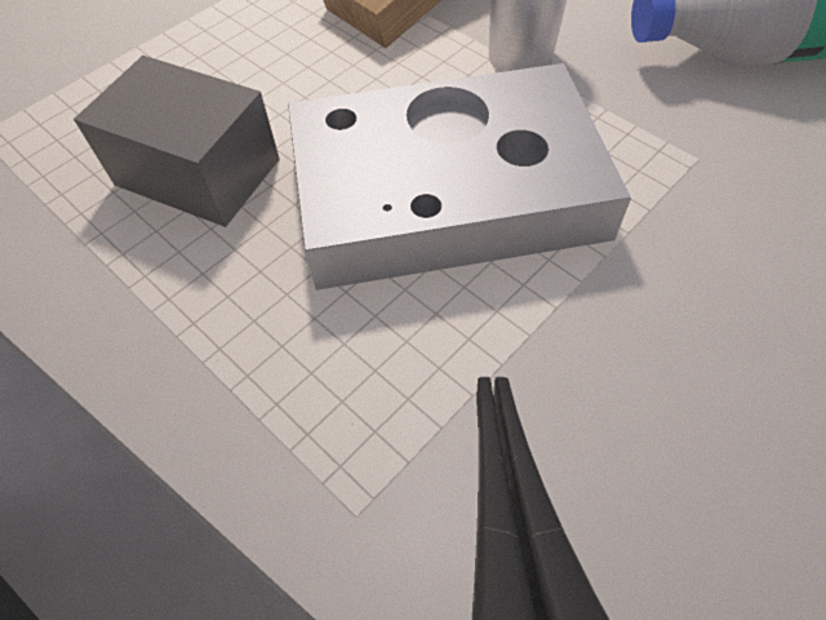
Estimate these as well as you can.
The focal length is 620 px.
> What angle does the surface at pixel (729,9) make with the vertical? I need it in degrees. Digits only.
26
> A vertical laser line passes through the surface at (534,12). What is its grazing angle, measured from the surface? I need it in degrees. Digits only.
2
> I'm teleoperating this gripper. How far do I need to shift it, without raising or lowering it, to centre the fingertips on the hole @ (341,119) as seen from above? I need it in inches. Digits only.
7.9
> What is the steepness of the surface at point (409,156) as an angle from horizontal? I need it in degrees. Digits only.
0
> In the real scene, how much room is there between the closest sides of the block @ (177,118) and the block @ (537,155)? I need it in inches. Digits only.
0.4
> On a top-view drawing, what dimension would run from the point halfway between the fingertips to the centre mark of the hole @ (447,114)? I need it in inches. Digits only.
7.6
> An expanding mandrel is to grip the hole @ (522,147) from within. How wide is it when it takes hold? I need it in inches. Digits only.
1.0
